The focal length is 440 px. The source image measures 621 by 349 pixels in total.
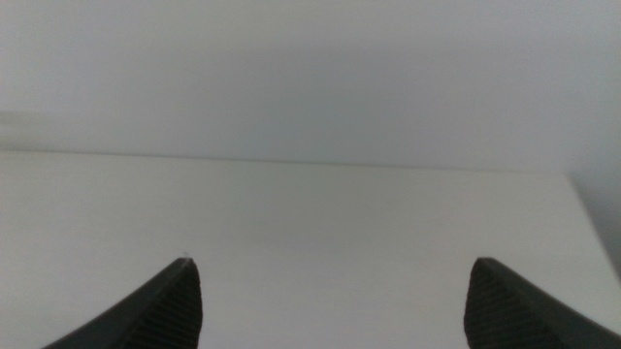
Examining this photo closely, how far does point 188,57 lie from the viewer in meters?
0.587

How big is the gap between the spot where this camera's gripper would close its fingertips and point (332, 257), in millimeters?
374

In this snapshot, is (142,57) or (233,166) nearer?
(142,57)

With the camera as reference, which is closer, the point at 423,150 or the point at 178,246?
the point at 178,246

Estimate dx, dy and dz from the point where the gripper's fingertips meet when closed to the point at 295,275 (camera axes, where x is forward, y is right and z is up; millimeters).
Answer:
(348, -16, -73)

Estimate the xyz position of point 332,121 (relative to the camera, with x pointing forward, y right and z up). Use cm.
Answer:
(60.7, 3.9, 7.7)

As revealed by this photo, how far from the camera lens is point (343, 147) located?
24.75 inches

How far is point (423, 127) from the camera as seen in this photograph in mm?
589

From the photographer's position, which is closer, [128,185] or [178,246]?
[178,246]

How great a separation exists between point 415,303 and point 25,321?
1.257ft

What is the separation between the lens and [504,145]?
58.5 centimetres

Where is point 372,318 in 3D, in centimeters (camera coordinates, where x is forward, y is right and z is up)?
(41.5, 6.4, -13.4)

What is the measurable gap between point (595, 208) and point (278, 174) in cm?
44.7

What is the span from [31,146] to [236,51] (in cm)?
41.5

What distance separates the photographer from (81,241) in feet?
1.734

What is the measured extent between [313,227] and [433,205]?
0.156 metres

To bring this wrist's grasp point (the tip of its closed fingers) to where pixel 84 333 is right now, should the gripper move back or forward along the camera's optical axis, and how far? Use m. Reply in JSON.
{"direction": "back", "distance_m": 0.039}

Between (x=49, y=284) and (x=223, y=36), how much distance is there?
352 millimetres

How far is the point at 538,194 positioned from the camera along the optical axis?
56.4cm

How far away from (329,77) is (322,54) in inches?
1.21

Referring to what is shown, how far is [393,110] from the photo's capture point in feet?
1.907

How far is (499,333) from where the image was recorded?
3.96 inches

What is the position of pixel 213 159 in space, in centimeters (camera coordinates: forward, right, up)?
(67.5, -13.9, 2.7)

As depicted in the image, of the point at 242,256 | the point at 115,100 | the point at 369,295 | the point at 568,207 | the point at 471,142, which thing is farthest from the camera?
the point at 115,100

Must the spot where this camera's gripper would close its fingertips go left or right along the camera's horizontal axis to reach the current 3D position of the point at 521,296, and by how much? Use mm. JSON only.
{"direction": "right", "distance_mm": 39}

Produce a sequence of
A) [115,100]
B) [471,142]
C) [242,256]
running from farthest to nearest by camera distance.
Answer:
[115,100]
[471,142]
[242,256]

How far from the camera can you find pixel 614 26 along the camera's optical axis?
47.8cm
